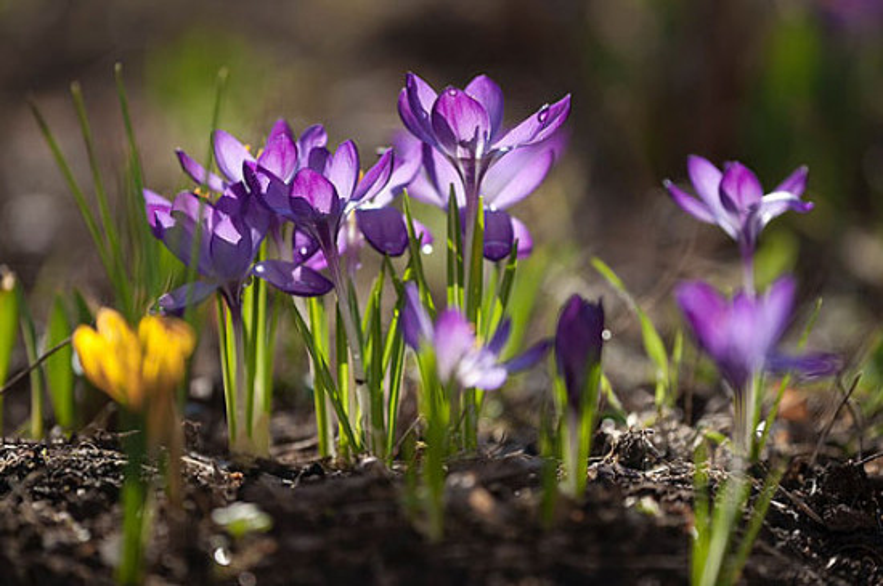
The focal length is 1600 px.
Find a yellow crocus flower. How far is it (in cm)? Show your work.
Position in the image: (134, 355)
Edge pixels: (77, 354), (187, 357)
Apparent size = √((187 − 77)² + (357 − 354)²) = 110 px
Physical size ≈ 3.2 cm
Depth = focal length × physical size ÷ apparent size = 1600 × 3.2 ÷ 110 = 46.5 cm
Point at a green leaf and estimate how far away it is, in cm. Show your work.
Position in the image: (60, 366)
Edge pixels: (56, 297), (66, 431)
Apparent size = √((66 − 56)² + (431 − 297)²) = 134 px
Physical size ≈ 5.1 cm
Depth = focal length × physical size ÷ apparent size = 1600 × 5.1 ÷ 134 = 60.9 cm
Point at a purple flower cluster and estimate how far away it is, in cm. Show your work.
Position in the image: (354, 193)
Edge pixels: (164, 241), (559, 135)
Apparent size = √((559 − 164)² + (241 − 135)²) = 409 px
Physical size ≈ 13.4 cm
Depth = focal length × physical size ÷ apparent size = 1600 × 13.4 ÷ 409 = 52.4 cm
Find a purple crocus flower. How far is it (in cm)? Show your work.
Position in the image: (472, 127)
Edge pixels: (398, 113), (551, 135)
Apparent size = √((551 − 398)² + (135 − 113)²) = 155 px
Physical size ≈ 5.0 cm
Depth = focal length × physical size ÷ apparent size = 1600 × 5.0 ÷ 155 = 51.6 cm
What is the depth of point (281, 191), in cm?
50.9
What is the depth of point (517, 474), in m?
0.51
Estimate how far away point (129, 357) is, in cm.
47.1
